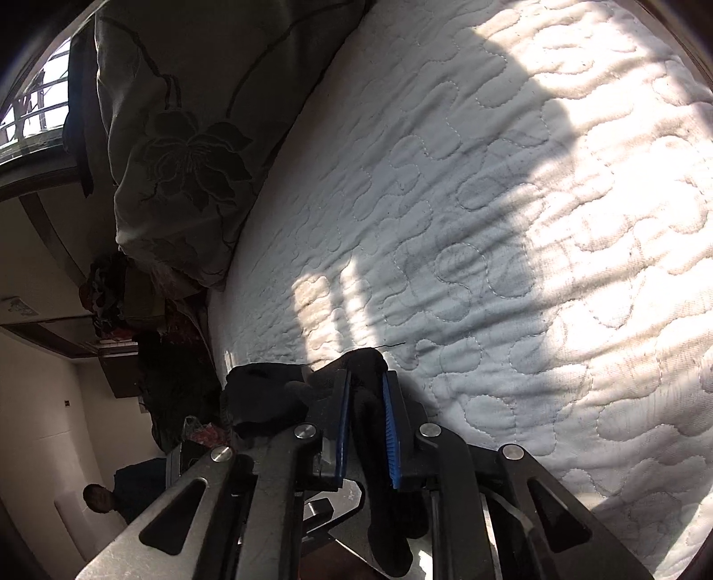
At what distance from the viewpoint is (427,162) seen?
0.109m

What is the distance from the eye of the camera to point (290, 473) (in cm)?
5.9

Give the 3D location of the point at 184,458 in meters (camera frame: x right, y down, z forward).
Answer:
(-0.143, 0.122, 0.158)

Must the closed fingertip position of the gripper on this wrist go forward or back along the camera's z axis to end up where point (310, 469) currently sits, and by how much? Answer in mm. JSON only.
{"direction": "back", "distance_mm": 62}

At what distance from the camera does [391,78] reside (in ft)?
0.387

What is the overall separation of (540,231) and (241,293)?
1.268 ft

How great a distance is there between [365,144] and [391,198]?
0.045 meters

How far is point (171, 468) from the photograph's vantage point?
14.5 cm

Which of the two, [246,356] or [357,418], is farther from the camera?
[246,356]

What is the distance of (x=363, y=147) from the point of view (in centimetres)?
14.4

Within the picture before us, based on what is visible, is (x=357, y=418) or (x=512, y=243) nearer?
(x=512, y=243)

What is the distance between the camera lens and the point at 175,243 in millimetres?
399

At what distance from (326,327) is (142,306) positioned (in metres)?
1.216

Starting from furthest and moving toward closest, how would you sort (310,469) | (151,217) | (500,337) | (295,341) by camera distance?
1. (151,217)
2. (295,341)
3. (500,337)
4. (310,469)

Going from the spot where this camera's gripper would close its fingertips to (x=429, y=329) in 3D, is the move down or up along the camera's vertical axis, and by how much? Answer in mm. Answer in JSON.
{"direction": "up", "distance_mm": 26}

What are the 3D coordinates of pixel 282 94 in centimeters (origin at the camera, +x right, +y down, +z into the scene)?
(-7.7, -20.2, 19.5)

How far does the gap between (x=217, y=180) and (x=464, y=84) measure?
12.59 inches

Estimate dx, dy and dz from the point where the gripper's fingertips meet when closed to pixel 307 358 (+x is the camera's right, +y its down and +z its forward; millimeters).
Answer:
(-49, 7, 98)

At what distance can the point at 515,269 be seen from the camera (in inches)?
3.32

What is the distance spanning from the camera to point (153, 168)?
0.778 feet

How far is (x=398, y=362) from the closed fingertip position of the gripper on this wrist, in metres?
0.020

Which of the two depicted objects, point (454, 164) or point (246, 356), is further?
point (246, 356)

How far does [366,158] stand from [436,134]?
0.170 ft

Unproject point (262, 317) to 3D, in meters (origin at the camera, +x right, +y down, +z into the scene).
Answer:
(-0.119, 0.013, 0.304)

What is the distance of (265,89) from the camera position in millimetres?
186

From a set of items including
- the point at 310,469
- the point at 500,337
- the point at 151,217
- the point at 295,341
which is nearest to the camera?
the point at 310,469

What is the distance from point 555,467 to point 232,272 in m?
0.500
